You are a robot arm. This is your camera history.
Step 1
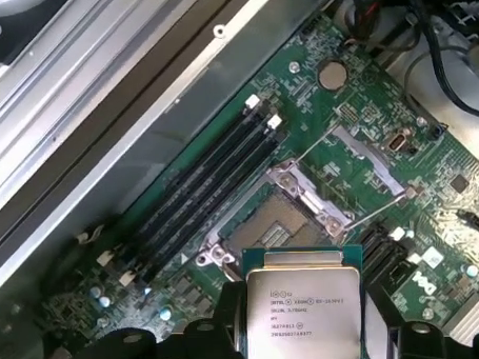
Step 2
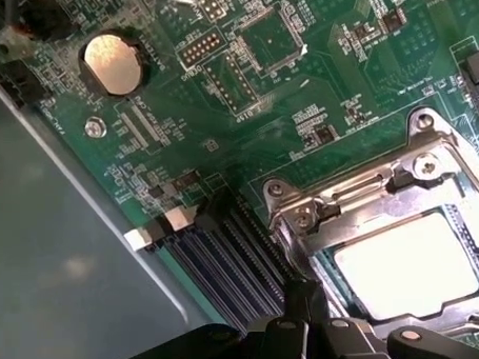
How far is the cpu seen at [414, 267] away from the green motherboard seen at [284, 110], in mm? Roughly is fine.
approximately 73 millimetres
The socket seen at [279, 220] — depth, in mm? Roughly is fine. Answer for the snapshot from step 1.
approximately 296 millimetres
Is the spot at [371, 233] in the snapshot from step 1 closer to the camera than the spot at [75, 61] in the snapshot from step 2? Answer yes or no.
no
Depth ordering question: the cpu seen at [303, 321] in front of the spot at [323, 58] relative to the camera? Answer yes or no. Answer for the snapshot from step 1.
yes
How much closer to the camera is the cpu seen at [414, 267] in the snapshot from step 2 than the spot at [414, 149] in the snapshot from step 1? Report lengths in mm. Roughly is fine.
143 millimetres
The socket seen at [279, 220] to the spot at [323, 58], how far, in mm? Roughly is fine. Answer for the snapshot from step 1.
approximately 122 millimetres
